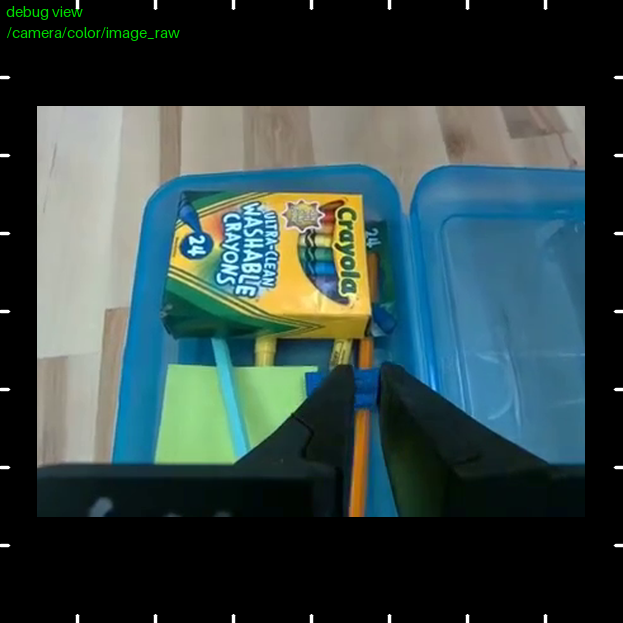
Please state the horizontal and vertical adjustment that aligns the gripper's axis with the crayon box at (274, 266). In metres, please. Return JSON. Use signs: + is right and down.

{"right_m": -0.036, "down_m": -0.008}

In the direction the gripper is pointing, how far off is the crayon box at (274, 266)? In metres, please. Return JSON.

{"result_m": 0.090}

